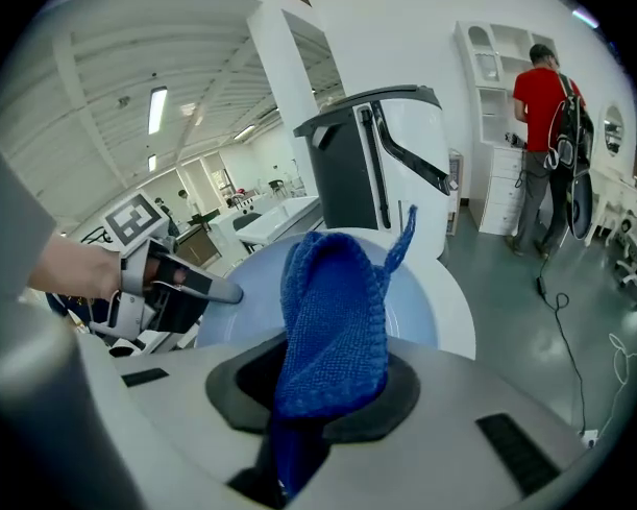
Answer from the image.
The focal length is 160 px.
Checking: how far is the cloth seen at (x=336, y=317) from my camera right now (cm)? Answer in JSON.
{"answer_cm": 6.7}
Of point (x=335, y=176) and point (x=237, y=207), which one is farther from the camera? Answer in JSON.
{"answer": "point (x=237, y=207)"}
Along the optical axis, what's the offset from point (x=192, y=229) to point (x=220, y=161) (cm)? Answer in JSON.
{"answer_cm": 234.1}
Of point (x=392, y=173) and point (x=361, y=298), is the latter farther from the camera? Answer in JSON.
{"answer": false}
